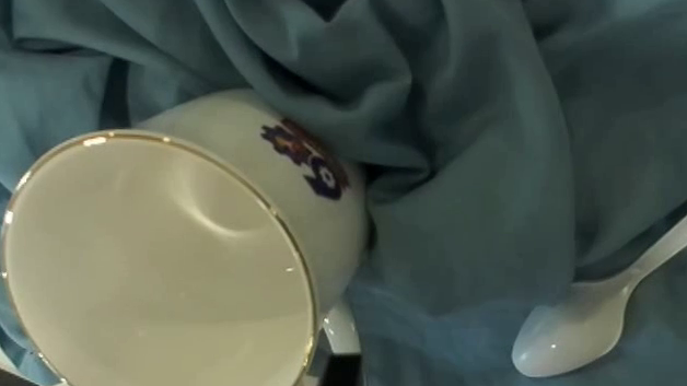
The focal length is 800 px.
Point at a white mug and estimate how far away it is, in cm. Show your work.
Pixel: (155, 280)
Endpoints: (41, 157), (314, 347)
Span in the image = sqrt((314 - 41)**2 + (347 - 157)**2) = 333 px
True span ~ 8.5 cm
Distance from the camera = focal length * true span / span in the image = 800 * 8.5 / 333 = 20.4 cm
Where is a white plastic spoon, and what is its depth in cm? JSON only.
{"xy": [593, 323], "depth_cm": 29.4}
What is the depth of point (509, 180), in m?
0.244
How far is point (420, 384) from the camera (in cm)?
32.8
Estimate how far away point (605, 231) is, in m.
0.276
